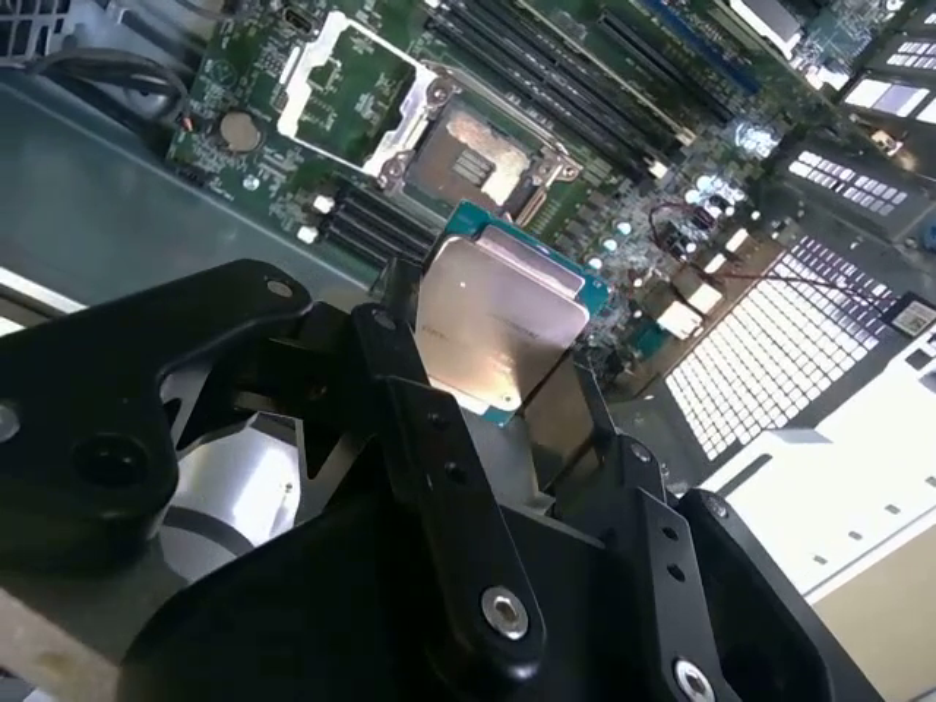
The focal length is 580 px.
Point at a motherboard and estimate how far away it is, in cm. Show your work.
Pixel: (353, 117)
Opposite edges: (180, 174), (761, 174)
Apparent size = 761 - 180 = 581 px
True size ~ 32.7 cm
Distance from the camera = focal length * true size / apparent size = 580 * 32.7 / 581 = 32.6 cm
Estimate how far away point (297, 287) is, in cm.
10.8
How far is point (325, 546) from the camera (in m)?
0.070
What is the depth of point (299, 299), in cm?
10.6
